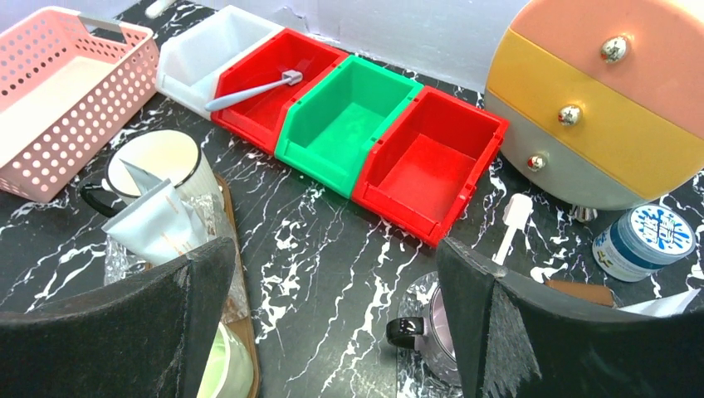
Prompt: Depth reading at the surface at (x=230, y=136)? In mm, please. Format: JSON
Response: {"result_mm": 531}

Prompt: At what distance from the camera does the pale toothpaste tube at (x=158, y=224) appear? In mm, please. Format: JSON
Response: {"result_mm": 246}

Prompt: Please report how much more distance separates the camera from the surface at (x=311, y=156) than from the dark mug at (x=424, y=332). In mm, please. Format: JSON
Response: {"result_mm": 154}

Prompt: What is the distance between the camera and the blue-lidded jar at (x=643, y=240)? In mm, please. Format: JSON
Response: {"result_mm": 364}

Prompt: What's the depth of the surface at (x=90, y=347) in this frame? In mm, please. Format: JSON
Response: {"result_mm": 66}

